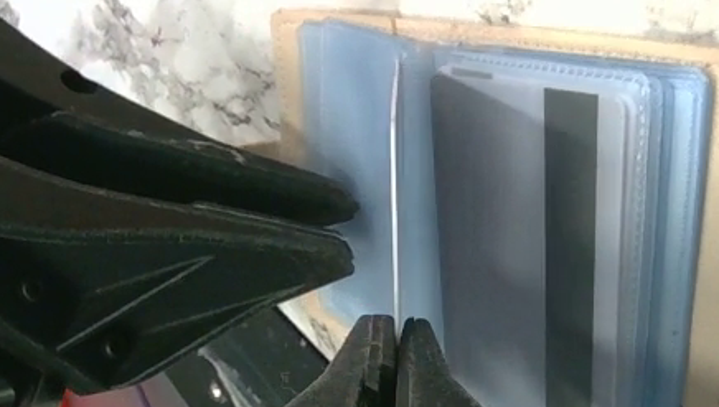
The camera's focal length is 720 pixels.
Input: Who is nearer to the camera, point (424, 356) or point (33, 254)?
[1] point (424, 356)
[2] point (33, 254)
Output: 1
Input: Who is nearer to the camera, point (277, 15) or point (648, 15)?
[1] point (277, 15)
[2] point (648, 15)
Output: 2
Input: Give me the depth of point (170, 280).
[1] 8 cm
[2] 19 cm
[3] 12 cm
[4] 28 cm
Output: 2
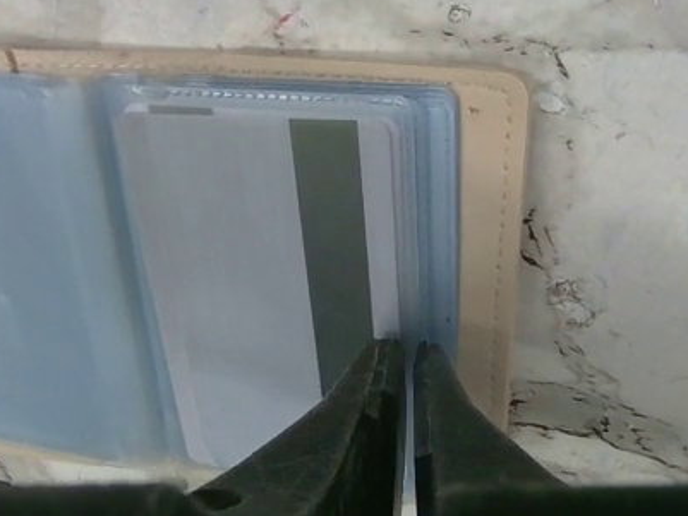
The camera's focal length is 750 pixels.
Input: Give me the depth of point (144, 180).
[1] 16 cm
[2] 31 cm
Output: 1
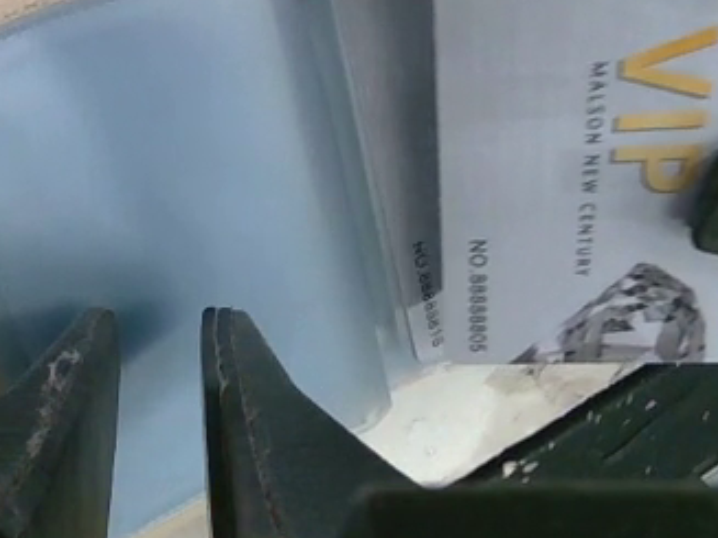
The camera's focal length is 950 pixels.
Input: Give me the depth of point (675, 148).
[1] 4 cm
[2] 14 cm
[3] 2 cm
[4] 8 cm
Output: 2
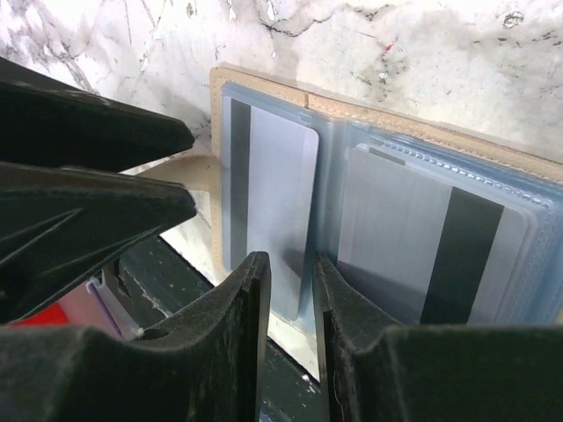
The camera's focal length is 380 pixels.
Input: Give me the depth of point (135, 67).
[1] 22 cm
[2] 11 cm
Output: 1
